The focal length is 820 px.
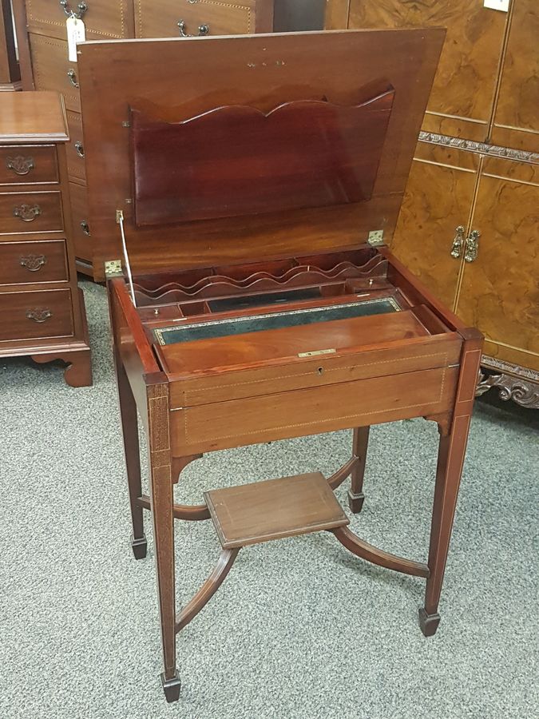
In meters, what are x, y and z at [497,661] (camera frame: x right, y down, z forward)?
(0.57, 0.76, 2.06)

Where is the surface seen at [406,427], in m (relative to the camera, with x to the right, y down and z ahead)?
(0.49, 0.24, 2.93)

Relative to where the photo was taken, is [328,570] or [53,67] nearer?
[328,570]

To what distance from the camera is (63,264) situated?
2896mm

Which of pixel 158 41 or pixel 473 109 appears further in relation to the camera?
pixel 473 109

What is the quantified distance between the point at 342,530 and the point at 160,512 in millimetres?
577

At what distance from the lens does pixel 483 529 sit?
248 centimetres

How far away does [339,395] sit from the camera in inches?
66.4

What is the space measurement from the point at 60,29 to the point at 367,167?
187 centimetres

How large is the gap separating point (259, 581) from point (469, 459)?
36.1 inches

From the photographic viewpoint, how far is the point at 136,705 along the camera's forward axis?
1.91 meters

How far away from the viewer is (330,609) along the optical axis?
218 cm

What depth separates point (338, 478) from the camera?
7.88 feet

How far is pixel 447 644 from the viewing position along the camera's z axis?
2.10 m

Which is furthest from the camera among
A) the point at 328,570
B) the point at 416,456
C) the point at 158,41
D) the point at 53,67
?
the point at 53,67

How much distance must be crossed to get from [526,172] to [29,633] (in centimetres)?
196

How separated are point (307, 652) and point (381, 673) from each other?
19 centimetres

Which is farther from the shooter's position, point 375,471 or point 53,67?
point 53,67

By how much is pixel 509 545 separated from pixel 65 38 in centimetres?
248

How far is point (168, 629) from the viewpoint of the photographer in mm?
1852

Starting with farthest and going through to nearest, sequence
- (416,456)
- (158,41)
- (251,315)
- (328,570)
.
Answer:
1. (416,456)
2. (328,570)
3. (251,315)
4. (158,41)

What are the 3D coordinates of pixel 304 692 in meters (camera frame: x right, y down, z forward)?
(0.08, 0.80, 1.96)

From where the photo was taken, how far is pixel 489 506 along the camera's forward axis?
257 cm
